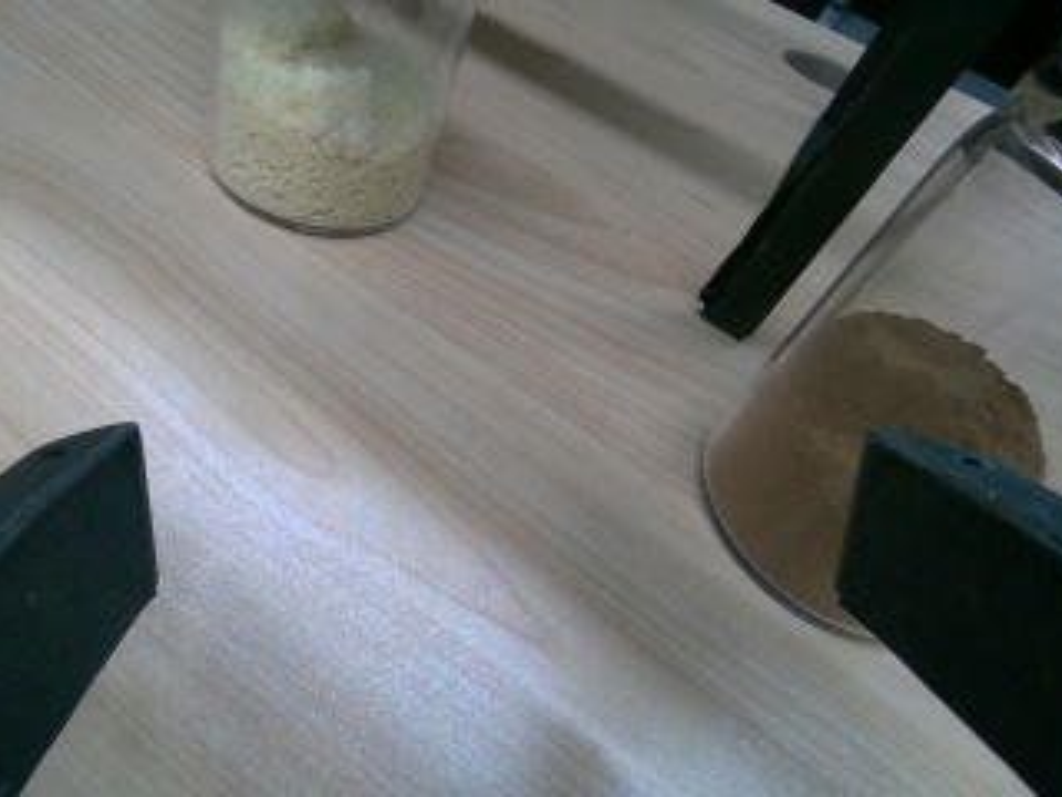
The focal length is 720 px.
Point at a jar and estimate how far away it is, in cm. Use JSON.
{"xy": [336, 74], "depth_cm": 15.3}
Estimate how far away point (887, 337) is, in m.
0.12
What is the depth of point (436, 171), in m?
0.21
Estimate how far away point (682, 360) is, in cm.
18.4
